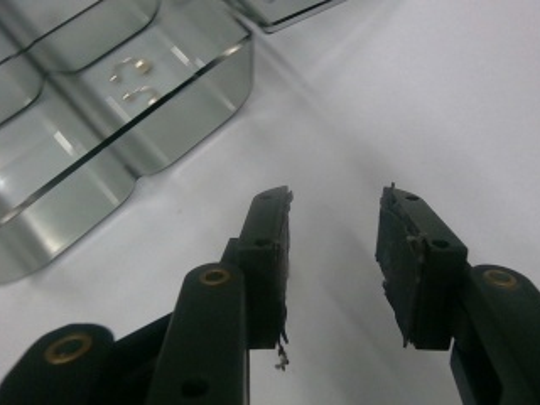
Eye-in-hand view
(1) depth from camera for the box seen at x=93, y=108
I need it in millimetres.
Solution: It's 164 mm away.
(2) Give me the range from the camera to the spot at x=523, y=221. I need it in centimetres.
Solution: It's about 15.9 cm away.
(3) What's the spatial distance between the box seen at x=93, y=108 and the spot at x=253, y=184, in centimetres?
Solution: Just about 7.7 cm.
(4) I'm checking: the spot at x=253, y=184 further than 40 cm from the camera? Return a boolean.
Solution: False
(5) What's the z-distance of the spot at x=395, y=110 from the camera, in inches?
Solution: Its depth is about 6.7 in.
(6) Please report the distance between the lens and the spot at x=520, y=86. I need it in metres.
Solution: Around 0.175 m.
